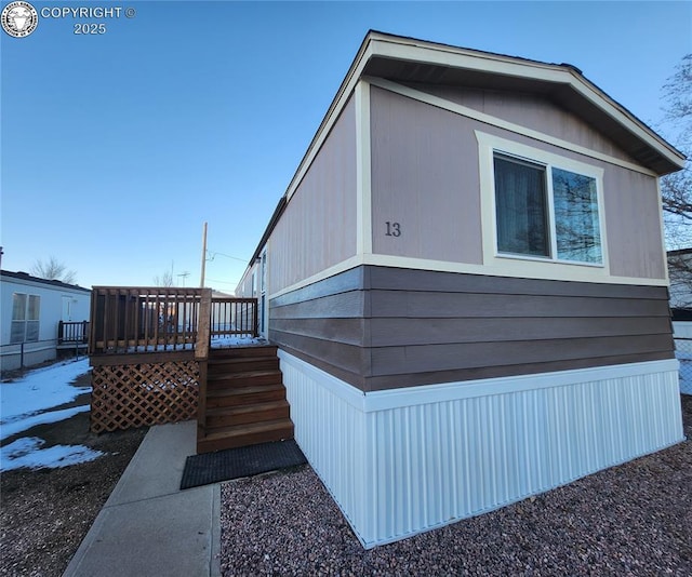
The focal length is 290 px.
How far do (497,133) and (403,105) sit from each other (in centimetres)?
116

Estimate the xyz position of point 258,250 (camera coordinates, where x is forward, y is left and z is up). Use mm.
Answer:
(9070, 2678, 1181)

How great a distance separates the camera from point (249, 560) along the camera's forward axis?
2020mm

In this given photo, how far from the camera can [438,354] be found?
2494 millimetres

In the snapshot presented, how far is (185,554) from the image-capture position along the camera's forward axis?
6.77 feet

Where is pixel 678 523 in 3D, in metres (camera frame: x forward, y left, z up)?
(2.43, -2.75, -1.94)

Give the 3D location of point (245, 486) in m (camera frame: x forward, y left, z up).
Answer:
(2.93, 0.99, -1.97)

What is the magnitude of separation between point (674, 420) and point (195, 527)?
5.89m

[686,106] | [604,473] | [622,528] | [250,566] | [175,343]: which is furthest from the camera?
[686,106]

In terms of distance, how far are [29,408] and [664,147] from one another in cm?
1103

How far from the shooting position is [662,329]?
4059 millimetres

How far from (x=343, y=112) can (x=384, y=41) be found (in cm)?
67

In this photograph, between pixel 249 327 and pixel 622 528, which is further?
pixel 249 327

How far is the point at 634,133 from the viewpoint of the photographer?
375cm

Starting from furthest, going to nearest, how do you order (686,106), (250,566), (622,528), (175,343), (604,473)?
1. (686,106)
2. (175,343)
3. (604,473)
4. (622,528)
5. (250,566)

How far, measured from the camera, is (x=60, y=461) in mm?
3521

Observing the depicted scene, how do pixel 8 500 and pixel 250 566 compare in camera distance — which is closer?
pixel 250 566

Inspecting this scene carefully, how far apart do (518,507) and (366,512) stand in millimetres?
1524

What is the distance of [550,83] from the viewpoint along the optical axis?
3.20 meters

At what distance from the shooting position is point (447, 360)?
253 cm

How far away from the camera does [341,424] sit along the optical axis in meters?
2.60

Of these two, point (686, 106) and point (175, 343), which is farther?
point (686, 106)

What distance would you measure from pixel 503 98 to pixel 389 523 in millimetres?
4123
